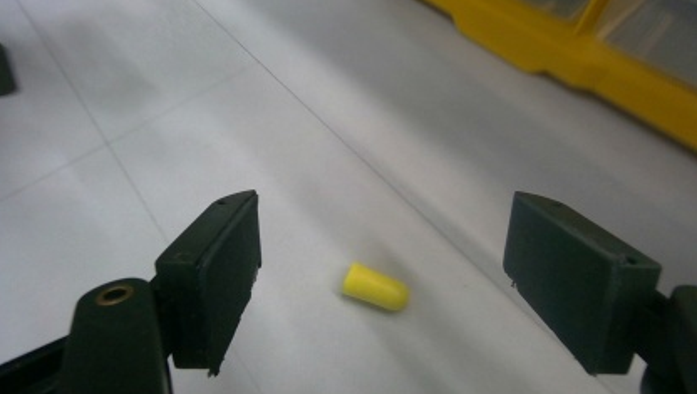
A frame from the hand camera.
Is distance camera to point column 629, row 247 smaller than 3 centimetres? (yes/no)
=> no
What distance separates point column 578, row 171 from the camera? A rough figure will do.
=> That's 17 centimetres.
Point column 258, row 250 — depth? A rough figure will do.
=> About 10 centimetres from the camera.
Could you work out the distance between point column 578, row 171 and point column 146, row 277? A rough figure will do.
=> My estimate is 20 centimetres.
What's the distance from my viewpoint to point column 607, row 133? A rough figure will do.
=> Looks like 18 centimetres.
